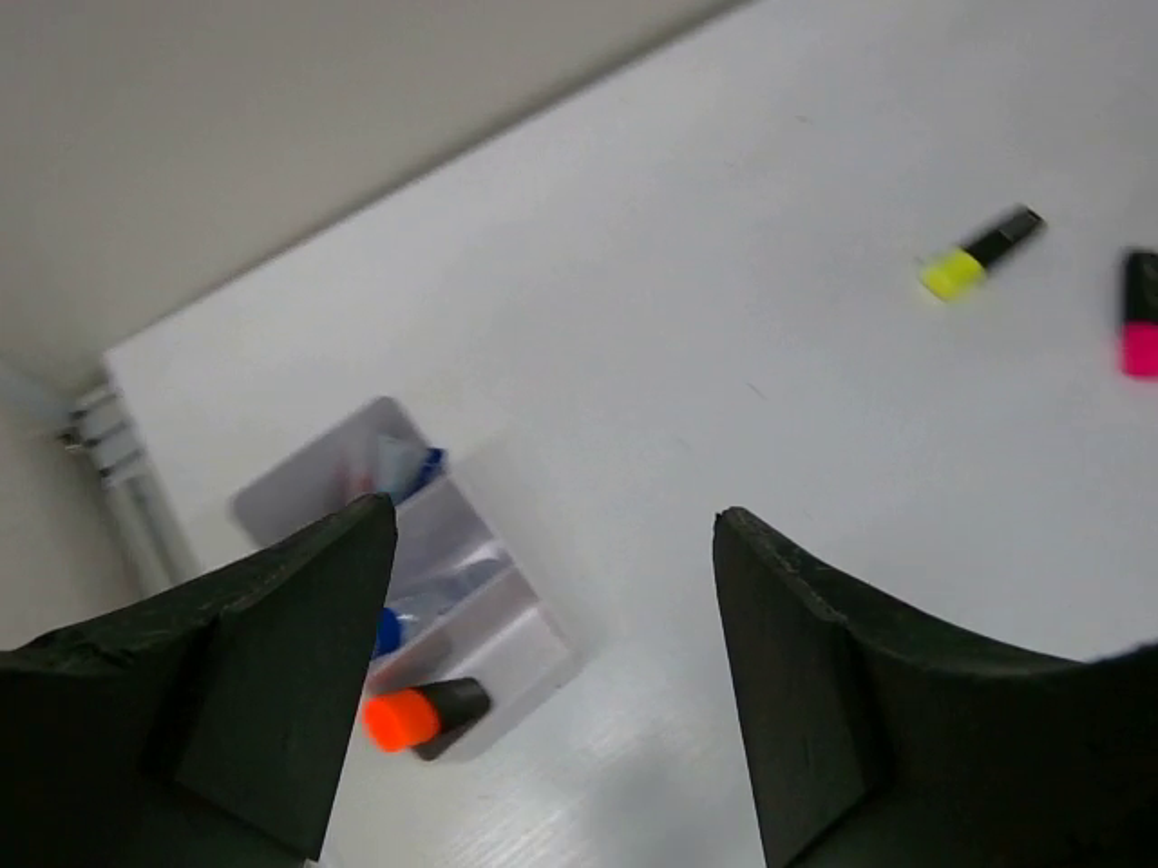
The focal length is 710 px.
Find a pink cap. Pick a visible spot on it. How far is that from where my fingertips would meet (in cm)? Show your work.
Where the fingertips would meet: pixel (550, 520), depth ~ 14.9 cm
Pink cap: pixel (1140, 335), depth ~ 46.9 cm
Forward = object depth - fingertip depth = 46.9 - 14.9 = 32.0 cm
Right of the fingertips ~ 38.1 cm
Down from the fingertips ~ -8.7 cm
Distance = sqrt(forward**2 + right**2 + down**2) = sqrt(32.0**2 + 38.1**2 + (-8.7)**2) = 50.5 cm
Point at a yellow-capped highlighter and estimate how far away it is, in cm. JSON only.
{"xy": [959, 270], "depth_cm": 49.9}
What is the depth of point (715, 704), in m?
0.40
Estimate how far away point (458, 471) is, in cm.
47.1
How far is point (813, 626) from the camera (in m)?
0.09
